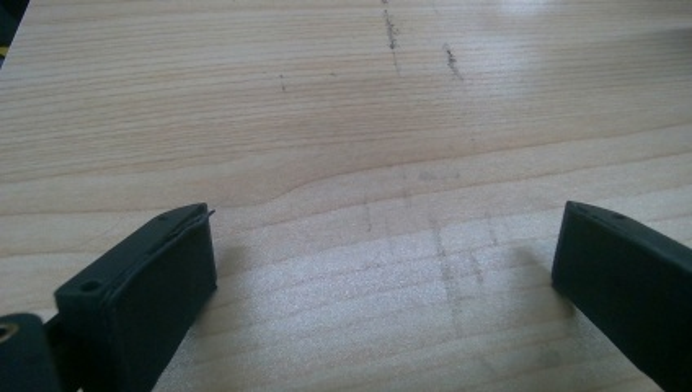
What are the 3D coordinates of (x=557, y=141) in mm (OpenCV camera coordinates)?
(75, -20, 125)

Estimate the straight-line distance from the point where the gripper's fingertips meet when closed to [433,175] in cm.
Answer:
2.5

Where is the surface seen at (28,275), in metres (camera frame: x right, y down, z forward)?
(-0.096, 0.024, 0.106)

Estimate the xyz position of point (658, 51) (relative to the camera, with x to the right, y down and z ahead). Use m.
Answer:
(0.127, -0.059, 0.143)

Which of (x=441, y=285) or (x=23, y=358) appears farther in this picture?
(x=441, y=285)

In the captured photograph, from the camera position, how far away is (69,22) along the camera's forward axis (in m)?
0.150

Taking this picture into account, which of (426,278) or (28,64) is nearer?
(426,278)

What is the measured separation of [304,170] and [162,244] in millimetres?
59

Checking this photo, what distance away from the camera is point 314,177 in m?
0.119

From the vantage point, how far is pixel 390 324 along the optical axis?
0.325ft

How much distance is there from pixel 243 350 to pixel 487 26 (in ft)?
0.499

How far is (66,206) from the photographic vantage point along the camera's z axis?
0.115 metres

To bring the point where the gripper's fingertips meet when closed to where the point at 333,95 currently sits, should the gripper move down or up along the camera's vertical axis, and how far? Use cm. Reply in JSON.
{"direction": "up", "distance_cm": 4.5}

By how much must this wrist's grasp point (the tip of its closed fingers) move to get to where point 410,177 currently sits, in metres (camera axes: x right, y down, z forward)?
(0.012, -0.014, 0.006)

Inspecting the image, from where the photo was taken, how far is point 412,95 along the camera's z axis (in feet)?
0.438

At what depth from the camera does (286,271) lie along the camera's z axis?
10.6cm

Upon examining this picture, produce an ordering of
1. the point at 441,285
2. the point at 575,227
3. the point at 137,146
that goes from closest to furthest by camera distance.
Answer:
the point at 575,227 → the point at 441,285 → the point at 137,146

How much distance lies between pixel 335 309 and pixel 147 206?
7.0cm

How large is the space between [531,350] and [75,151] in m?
0.159

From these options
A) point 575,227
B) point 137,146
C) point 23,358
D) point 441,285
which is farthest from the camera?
point 137,146

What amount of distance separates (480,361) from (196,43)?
15.3cm

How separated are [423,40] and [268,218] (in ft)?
0.315

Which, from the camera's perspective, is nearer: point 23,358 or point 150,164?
point 23,358

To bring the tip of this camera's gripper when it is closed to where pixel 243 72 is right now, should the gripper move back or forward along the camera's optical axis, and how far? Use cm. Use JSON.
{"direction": "forward", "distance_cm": 2.4}

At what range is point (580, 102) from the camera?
0.132 m

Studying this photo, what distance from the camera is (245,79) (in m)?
0.137

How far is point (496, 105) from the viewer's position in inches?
5.18
